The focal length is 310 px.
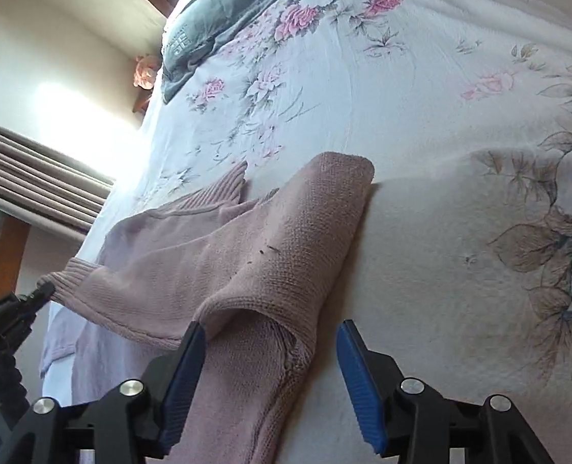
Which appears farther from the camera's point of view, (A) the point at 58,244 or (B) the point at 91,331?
(A) the point at 58,244

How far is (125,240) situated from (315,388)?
14.27 inches

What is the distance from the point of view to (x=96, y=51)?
145.1 centimetres

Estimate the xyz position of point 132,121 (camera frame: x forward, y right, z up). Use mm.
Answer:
(1658, -925, 689)

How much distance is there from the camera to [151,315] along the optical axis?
279mm

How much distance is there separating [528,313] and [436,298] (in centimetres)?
5.5

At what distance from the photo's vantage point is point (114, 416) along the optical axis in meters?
0.06

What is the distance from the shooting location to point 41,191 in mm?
1020

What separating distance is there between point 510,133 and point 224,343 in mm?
276

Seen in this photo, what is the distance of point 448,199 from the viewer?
0.569ft

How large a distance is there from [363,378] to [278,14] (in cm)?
92.6

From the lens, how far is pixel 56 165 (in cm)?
108.6

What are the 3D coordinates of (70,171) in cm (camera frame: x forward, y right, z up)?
(114.9, -96.7, 28.9)

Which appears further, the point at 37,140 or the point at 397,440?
the point at 37,140

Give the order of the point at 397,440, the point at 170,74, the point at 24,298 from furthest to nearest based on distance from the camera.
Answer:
the point at 170,74
the point at 24,298
the point at 397,440

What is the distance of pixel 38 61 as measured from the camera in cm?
111.0

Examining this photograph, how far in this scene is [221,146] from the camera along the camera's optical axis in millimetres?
663

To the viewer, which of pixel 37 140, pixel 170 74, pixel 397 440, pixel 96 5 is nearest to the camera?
pixel 397 440

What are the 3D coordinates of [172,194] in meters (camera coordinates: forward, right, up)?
(0.592, -0.226, 0.077)

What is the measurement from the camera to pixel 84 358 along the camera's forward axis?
14.88 inches

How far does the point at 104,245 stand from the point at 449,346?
491 mm

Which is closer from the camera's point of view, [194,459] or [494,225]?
[494,225]

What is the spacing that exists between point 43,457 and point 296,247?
161 mm
